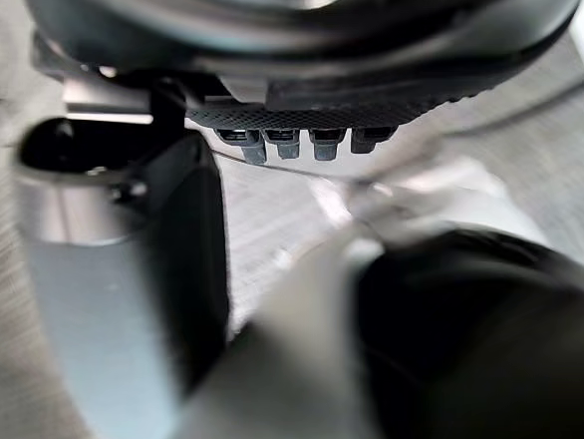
How far from the camera would you say the point at (575, 369) is? I need it in centimetres. about 6.2 cm
Depth estimate for the point at (321, 284), please. I need it in centimetres. about 10.1 cm
Estimate depth: the point at (508, 368). I need it in centimetres. about 6.7 cm
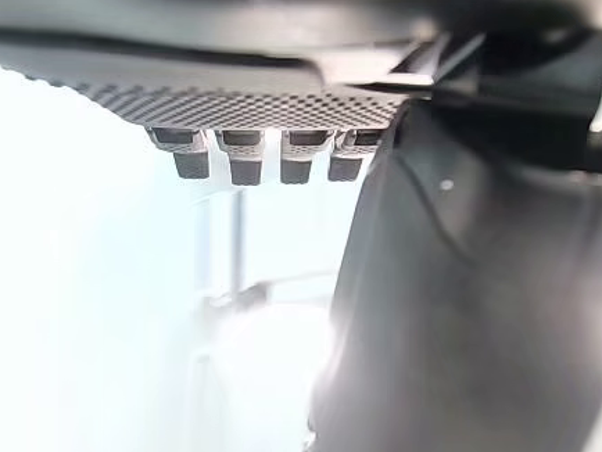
How far from the camera would you say the point at (273, 100) is? I need it in centimetres. about 6.9 cm
Depth estimate for the point at (391, 42), please. I need it in centimetres. about 4.9 cm
Estimate depth: the point at (526, 341). I need it in centimetres. about 5.3 cm
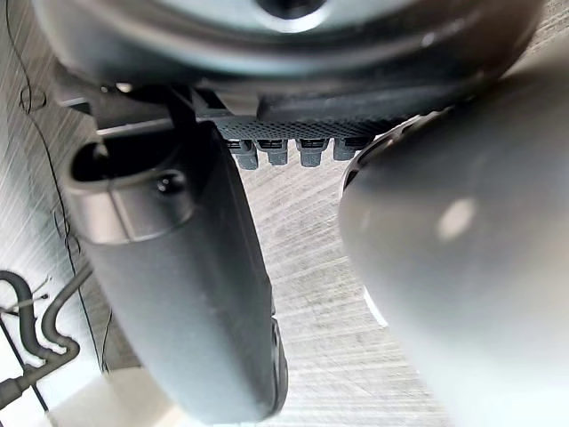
How far from the camera would you say the point at (121, 311) is? I need it in centimetres. about 6.2 cm
Depth estimate for the point at (21, 287), please. I need it in centimetres. about 85.3 cm
Estimate depth: the point at (157, 275). I need it in centimetres. about 5.7 cm
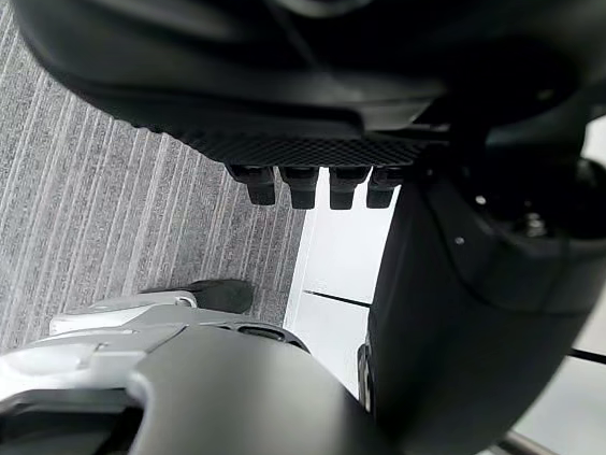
How far from the camera would you say the point at (173, 363) is? I need it in centimetres. about 6.9 cm
Depth estimate for the point at (75, 381), please. I need it in centimetres. about 6.9 cm
Estimate depth: the point at (601, 400). I need it in centimetres. about 10.1 cm
